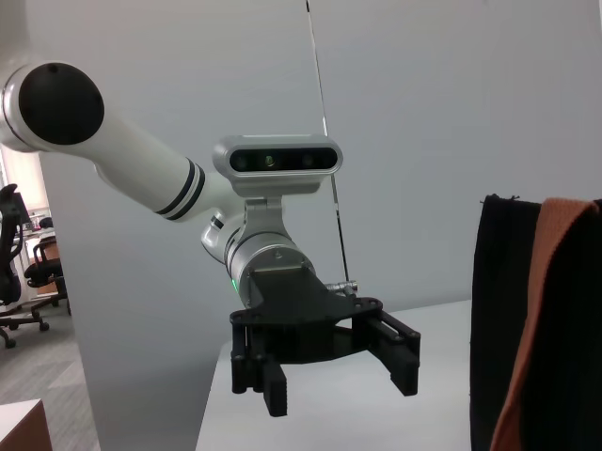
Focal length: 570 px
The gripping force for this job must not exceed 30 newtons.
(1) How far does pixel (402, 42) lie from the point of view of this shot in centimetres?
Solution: 77.2
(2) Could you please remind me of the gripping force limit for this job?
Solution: The gripping force limit is 30 newtons.
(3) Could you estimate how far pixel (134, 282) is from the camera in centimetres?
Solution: 79.8
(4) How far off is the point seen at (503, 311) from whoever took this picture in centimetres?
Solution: 26.0
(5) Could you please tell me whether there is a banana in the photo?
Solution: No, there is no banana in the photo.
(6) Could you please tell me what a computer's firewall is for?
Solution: Blocking unwanted network traffic
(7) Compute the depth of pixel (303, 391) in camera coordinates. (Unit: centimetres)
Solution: 61.0
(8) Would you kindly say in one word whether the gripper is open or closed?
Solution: Open
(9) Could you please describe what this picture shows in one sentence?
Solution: A white robot arm with a black gripper and a mounted camera is in front of a pale grey wall, with dark fabric and a rust-coloured strip on the right.
